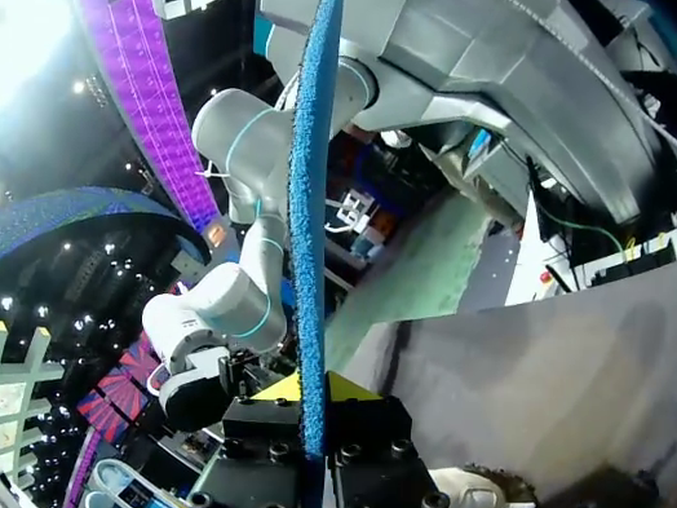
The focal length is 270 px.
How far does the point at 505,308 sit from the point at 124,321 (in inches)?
311.82

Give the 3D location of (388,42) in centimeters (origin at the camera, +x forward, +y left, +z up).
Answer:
(28.5, -7.0, 28.9)

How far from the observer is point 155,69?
2.78m

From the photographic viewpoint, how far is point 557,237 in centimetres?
58.3

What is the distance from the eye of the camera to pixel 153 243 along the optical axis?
5.31 meters

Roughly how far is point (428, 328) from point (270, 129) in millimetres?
489

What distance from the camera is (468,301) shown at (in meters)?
1.82

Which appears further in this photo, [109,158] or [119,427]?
[119,427]

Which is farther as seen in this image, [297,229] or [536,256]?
[536,256]

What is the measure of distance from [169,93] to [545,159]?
5.04 meters

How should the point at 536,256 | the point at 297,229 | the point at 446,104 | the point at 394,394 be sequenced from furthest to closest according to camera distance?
1. the point at 536,256
2. the point at 394,394
3. the point at 446,104
4. the point at 297,229

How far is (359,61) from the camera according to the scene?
405 millimetres

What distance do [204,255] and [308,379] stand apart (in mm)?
7187

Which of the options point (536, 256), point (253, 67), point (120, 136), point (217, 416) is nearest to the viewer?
point (217, 416)

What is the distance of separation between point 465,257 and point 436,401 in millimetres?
2228

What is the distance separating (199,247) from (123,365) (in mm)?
3852

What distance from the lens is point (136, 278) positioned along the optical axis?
5290 millimetres

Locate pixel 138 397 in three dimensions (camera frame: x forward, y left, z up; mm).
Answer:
(4843, 5063, -3551)

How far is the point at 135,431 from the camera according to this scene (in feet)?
13.98

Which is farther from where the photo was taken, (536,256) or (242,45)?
(242,45)

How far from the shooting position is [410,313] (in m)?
2.69

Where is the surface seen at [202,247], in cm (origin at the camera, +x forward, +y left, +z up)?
(628.6, 341.4, 20.4)

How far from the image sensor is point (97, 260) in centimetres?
397.7
